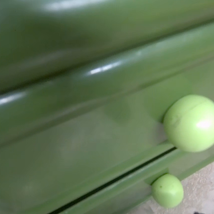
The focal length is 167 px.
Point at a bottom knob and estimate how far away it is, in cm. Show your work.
Location: (167, 190)
Opposite edges: (157, 202), (179, 180)
Apparent size = √((179 - 157)² + (202 - 180)²) = 31 px
True size ≈ 2.3 cm
Depth = focal length · true size / apparent size = 167 · 2.3 / 31 = 12.4 cm
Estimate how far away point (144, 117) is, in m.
0.070
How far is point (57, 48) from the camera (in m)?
0.043
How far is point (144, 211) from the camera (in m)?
0.158
